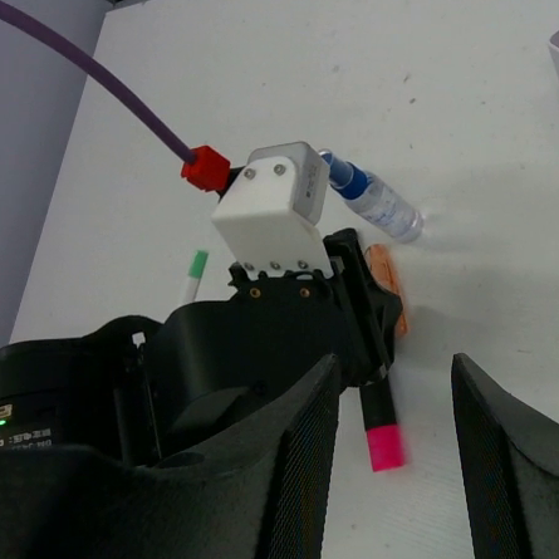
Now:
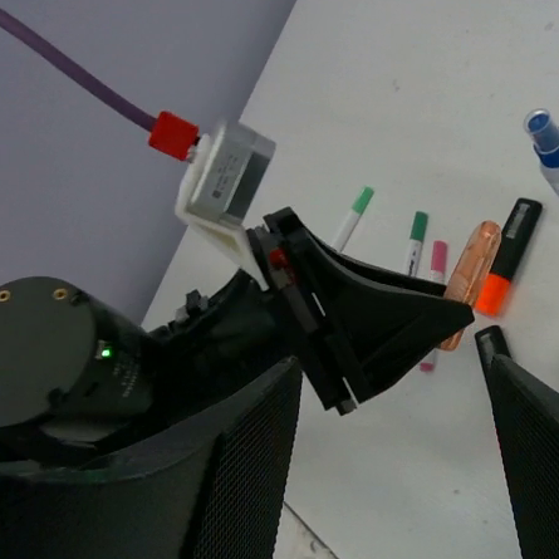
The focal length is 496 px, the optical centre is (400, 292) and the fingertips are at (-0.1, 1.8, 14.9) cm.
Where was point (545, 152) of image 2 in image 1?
[341, 186]
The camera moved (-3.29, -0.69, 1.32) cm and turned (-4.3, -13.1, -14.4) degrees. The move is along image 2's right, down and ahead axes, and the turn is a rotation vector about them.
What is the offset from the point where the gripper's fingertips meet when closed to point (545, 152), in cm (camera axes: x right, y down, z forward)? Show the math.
In image 1: (341, 186)
Lens distortion: small
With the camera's turn undone = (341, 186) rotated by (4.3, 13.1, 14.4) degrees = (488, 149)
Parallax in x = 488 - 545 = -57 px
Pixels from centre = 488 - 400 = 88 px
Depth = (focal length × move right - pixels from centre × move ahead) / parallax = (496 × (-3.29) - 88 × 1.32) / (-57) = (-1631.84 - 116.16) / (-57) = -1748 / (-57) = 30.7 cm
Right of the camera = (x - centre x) × depth / focal length = (545 - 400) × 30.7 / 496 = 9.0 cm
Down from the camera = (y - centre y) × depth / focal length = (152 - 292) × 30.7 / 496 = -8.7 cm
From the fingertips = (right, down, depth) - fingertips = (9.0, -8.7, 30.7) - (-0.1, 1.8, 14.9) = (9.1, -10.5, 15.8) cm
Between the fingers? no
